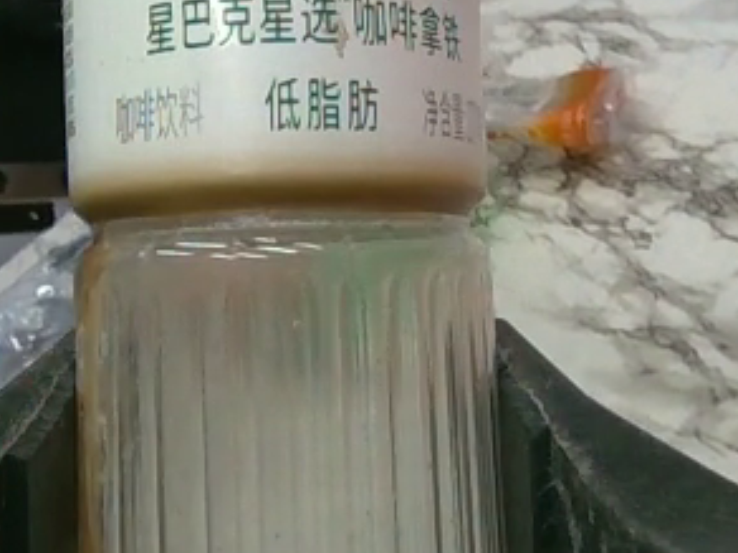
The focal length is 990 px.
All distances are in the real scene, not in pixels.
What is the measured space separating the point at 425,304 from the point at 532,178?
1.639 feet

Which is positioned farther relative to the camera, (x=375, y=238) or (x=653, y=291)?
(x=653, y=291)

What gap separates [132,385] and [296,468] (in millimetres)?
19

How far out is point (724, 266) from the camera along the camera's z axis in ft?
1.616

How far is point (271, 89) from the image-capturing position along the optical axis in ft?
0.311

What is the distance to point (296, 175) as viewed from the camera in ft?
0.313

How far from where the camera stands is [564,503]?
3.56 inches

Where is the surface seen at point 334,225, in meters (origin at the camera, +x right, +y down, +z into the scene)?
(-0.003, -0.005, 0.099)

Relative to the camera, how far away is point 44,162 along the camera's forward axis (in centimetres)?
23.8

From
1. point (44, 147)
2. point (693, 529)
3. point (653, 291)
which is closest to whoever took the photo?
point (693, 529)

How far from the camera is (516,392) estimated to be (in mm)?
113

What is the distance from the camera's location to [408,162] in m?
0.101

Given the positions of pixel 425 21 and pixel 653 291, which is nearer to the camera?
pixel 425 21

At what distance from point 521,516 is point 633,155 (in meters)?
0.491

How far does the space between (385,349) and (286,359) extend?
1.0cm

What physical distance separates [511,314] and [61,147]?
32.5cm

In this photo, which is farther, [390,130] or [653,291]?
[653,291]

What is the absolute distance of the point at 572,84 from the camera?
582mm

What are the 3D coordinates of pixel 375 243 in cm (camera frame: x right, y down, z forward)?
(0.1, -0.3, 10.1)

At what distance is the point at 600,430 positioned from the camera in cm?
9.9

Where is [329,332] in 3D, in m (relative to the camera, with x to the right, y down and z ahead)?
(-0.004, 0.005, 0.098)

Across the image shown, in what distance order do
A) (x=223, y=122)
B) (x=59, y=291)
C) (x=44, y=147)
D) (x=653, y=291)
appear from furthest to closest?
(x=59, y=291)
(x=653, y=291)
(x=44, y=147)
(x=223, y=122)

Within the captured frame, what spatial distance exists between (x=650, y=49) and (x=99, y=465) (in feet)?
1.943
